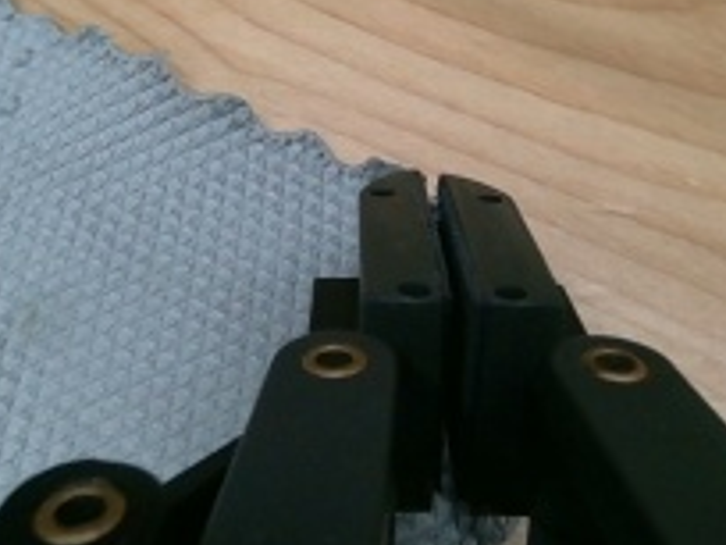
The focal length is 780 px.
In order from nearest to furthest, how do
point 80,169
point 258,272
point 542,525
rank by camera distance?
point 542,525, point 258,272, point 80,169

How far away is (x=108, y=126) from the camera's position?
0.124 metres

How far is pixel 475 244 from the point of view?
0.084 m

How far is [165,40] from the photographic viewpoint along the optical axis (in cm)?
13.5

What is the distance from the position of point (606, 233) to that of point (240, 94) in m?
0.064

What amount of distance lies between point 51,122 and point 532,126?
0.259 feet

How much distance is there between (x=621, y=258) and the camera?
117 millimetres

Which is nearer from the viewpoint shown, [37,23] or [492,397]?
[492,397]

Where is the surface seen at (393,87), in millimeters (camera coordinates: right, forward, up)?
(5, 130, 32)

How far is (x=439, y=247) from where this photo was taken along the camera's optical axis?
0.090m

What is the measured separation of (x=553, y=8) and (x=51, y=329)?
0.101m

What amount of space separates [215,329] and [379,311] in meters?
0.026

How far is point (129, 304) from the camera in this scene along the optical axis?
109 millimetres

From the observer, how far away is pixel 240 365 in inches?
3.63

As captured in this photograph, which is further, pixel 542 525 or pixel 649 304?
pixel 649 304

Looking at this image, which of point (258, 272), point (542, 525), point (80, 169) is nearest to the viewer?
point (542, 525)

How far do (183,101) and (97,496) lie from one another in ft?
0.265

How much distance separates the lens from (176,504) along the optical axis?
0.206ft

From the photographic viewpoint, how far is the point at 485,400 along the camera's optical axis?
0.257 ft

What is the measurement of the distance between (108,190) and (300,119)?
1.29 inches

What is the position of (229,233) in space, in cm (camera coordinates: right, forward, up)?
(-2.0, 11.4, 0.6)

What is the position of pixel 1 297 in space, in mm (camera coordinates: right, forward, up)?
(-53, 113, -3)
